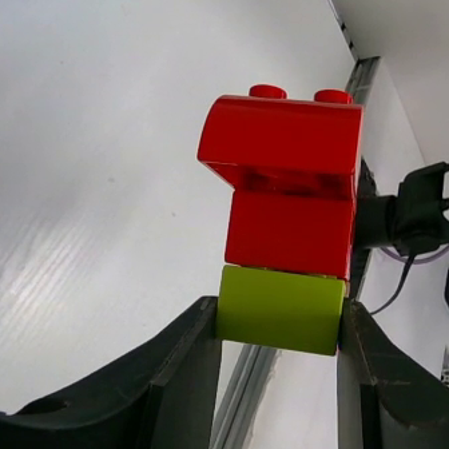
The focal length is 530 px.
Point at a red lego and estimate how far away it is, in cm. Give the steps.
Position in the image: (293, 234)
Edge pixels: (229, 228), (350, 240)
Apparent size = sqrt((350 - 229)^2 + (240 - 228)^2) = 122 px
True size: about 3.2 cm
Depth = focal length * true size / apparent size = 530 * 3.2 / 122 = 13.9 cm
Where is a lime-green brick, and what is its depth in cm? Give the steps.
Position in the image: (278, 309)
Edge pixels: (275, 346), (284, 273)
Apparent size = sqrt((284 - 275)^2 + (346 - 273)^2) = 74 px
True size: about 1.9 cm
Depth = focal length * true size / apparent size = 530 * 1.9 / 74 = 13.6 cm
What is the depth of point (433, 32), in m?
0.728
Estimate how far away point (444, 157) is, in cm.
90.8
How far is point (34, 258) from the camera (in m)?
0.311
